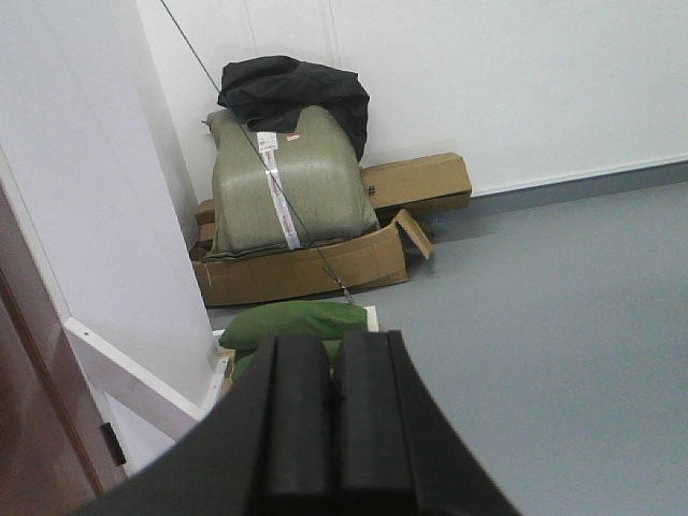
Q: How much further away from here is point <540, 333> than point <614, 493> (cm)? Number only.
A: 55
Q: How long would a straight line from point <496, 24> to point <503, 367> be (cm)? Number only.
A: 147
Q: I'd like the distance from the camera to the grey-green sack at <285, 177>. Use cm. Number only.
A: 198
Q: Which is nearest the camera out of point <361, 259> and point <503, 367>?
A: point <503, 367>
